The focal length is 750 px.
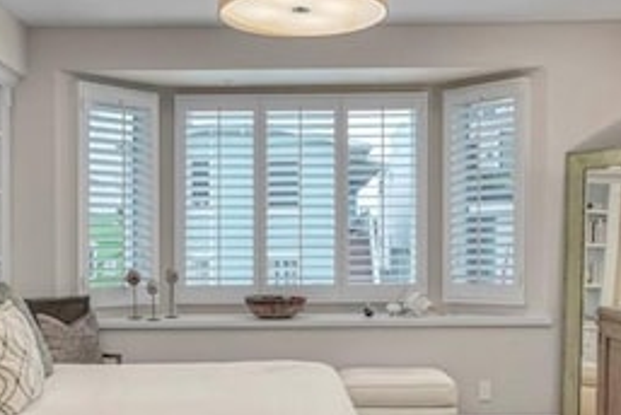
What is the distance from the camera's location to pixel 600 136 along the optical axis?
16.4 ft

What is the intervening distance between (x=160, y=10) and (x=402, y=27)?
5.19 feet

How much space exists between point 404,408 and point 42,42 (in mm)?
3373

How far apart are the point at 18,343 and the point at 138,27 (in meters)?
2.92

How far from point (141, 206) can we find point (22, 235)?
0.84 m

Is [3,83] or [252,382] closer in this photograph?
[252,382]

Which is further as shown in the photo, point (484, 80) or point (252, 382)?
point (484, 80)

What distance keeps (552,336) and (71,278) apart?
10.7 feet

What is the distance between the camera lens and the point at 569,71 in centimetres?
503

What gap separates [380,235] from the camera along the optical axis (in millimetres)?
5548

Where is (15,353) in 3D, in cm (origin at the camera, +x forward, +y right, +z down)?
(267, -106, 53)

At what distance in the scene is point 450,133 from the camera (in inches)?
217

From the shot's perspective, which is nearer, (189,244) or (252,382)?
(252,382)

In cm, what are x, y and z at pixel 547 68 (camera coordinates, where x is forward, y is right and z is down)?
(505, 157, -91)

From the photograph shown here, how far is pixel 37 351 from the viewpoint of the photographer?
3.06 m

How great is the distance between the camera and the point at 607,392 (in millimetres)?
4111

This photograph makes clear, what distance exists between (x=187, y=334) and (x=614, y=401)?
8.80ft

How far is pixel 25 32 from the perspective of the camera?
16.6 ft

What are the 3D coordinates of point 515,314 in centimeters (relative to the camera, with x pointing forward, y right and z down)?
(508, 140, 74)

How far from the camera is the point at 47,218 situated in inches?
198

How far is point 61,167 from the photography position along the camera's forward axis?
508 centimetres
